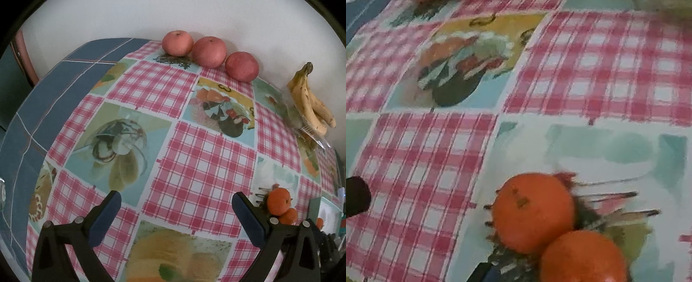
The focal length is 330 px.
> Say how far point x=603, y=199 is from point x=511, y=142. (Unit: centimeters)
6.7
> Please estimate how far point x=485, y=143 lies from point x=681, y=55. (Unit: centimeters)
14.1
> What distance separates point x=511, y=142 from the camera? (Unit: centimeters)
19.7
> distance camera point x=511, y=2
(Unit: centimeters)
30.8
> Let me know the depth of point x=603, y=199. (Unit: centimeters)
15.9
